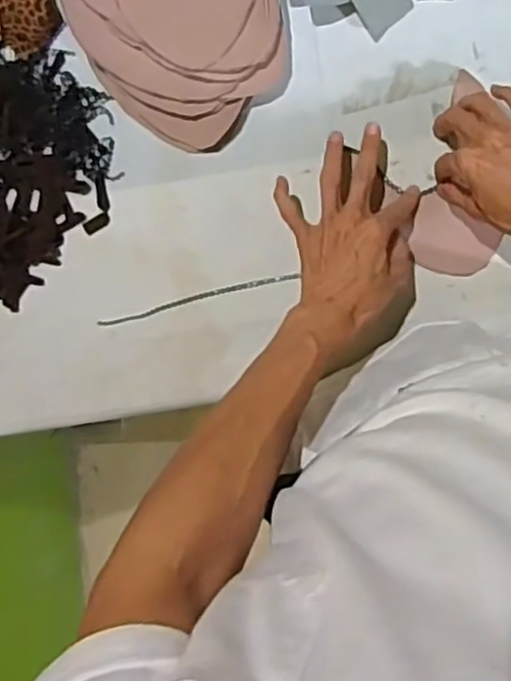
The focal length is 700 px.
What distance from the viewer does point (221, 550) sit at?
0.428 metres

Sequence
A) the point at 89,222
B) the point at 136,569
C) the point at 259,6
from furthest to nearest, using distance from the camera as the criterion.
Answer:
1. the point at 89,222
2. the point at 259,6
3. the point at 136,569

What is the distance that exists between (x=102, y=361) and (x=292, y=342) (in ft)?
0.877

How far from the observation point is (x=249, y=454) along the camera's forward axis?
1.479 ft

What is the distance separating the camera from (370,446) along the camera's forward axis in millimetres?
422

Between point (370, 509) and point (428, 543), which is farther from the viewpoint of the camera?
point (370, 509)

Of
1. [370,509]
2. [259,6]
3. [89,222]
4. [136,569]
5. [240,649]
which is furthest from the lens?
[89,222]

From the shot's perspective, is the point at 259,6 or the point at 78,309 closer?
the point at 259,6

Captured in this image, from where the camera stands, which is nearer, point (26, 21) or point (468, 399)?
point (468, 399)

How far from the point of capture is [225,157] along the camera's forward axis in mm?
669

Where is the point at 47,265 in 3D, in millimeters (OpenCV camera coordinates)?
(-208, -78, 730)

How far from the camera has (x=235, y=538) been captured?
0.439m

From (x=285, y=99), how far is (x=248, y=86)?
0.125 ft

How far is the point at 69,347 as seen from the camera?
0.734m

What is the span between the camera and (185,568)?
0.406 meters

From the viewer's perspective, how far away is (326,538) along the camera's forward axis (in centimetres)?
35.5

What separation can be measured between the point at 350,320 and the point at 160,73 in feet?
0.989

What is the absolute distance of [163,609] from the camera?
393 millimetres

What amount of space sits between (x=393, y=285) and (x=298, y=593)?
0.314m

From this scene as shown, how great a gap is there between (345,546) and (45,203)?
51.0 cm

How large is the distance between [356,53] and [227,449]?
39.7 cm

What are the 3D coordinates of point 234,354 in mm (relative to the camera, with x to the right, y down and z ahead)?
(-19, 12, 693)

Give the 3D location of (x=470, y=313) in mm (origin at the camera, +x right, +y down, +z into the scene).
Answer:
(203, -25, 643)
